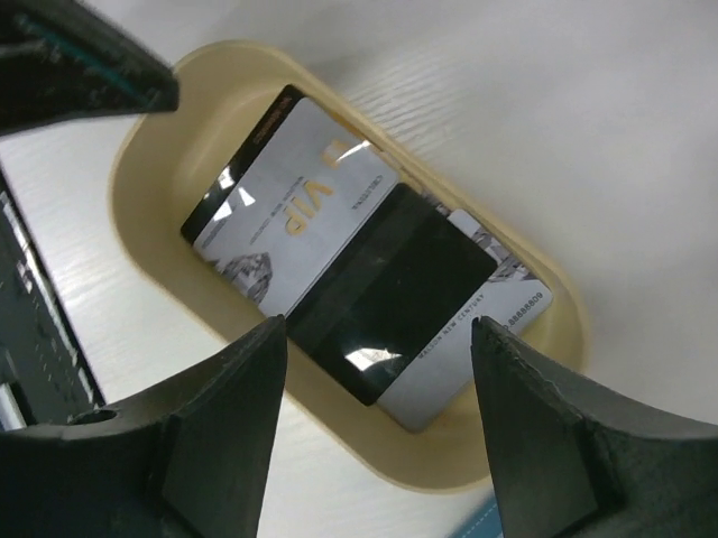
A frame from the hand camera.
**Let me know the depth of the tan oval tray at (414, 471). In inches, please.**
7.2 in

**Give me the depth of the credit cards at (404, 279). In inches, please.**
8.0 in

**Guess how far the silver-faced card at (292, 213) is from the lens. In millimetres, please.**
212 mm

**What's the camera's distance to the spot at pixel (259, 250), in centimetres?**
21.7 cm

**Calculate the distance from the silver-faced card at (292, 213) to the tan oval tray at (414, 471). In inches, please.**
4.6 in

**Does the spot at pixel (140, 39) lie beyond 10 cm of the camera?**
yes

